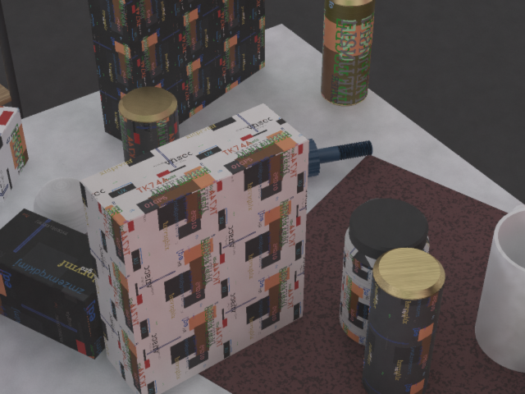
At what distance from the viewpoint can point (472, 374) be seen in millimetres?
835

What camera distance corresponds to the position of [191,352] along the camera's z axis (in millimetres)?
813

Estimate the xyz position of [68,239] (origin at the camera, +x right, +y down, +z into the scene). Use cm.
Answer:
(-16.5, 3.6, 85.8)

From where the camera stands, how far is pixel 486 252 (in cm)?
94.5

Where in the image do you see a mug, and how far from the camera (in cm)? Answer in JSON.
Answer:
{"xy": [504, 295], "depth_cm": 79.8}

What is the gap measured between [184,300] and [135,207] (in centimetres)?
10.7

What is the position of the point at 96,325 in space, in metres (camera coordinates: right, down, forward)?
(-0.137, 0.106, 0.833)

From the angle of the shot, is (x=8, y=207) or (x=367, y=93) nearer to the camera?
(x=8, y=207)

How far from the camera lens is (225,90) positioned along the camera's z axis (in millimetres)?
1143

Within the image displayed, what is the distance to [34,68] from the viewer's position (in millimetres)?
2729

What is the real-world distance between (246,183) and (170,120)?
18.4 cm

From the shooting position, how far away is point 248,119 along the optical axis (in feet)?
2.541

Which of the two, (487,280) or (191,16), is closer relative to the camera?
(487,280)

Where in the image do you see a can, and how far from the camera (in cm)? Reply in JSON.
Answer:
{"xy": [402, 322], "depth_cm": 73.9}

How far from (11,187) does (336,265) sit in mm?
341

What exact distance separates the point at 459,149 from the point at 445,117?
13.2 centimetres

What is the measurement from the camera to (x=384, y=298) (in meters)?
0.733

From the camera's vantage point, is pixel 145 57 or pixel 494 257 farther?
pixel 145 57

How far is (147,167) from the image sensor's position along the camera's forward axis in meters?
0.730
